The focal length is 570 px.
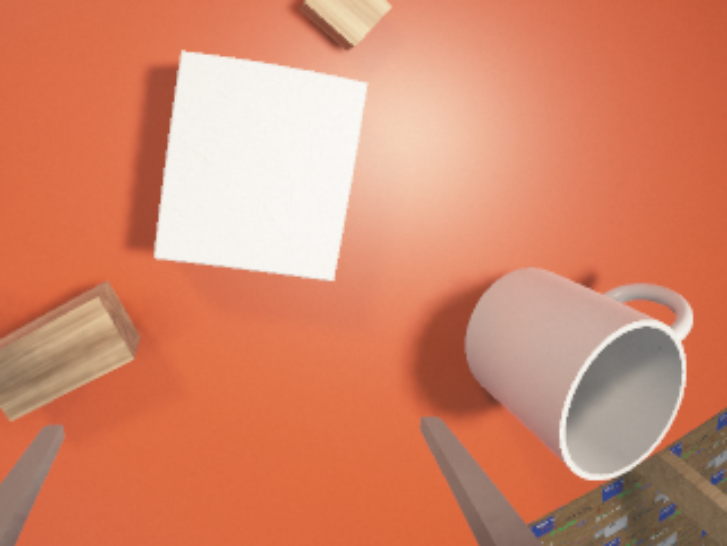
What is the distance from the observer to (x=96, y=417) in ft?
0.916

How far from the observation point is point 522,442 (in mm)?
365

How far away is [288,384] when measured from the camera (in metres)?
0.307

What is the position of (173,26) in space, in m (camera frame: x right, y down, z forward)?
(-0.086, -0.122, 0.249)

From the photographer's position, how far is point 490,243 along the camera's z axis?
323 millimetres

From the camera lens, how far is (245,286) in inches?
11.34

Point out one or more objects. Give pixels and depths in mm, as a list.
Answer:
- box [259, 166]: 239 mm
- block [60, 352]: 235 mm
- mug [549, 352]: 258 mm

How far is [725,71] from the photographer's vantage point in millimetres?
353

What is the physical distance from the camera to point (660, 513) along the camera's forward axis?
1848 mm

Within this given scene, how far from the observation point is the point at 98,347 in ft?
0.788
